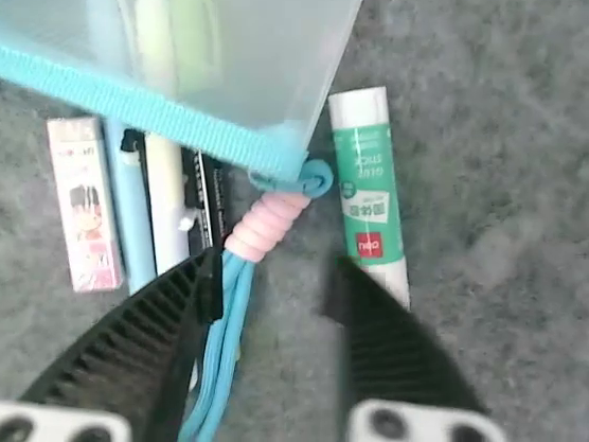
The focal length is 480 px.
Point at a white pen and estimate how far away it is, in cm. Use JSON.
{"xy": [166, 199], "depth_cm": 17.5}
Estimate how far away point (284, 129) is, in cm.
17.7
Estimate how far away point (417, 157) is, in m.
0.180
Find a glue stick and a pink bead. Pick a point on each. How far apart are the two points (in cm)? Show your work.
Glue stick: pixel (369, 189), depth ≈ 17.1 cm
Pink bead: pixel (266, 225), depth ≈ 17.0 cm
Offset in the image plane ≈ 3.9 cm
Depth offset = 17.1 - 17.0 = 0.1 cm
Total distance = sqrt(offset in the image plane^2 + depth offset^2) = sqrt(3.9^2 + 0.1^2) = 3.9 cm
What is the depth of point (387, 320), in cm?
10.5
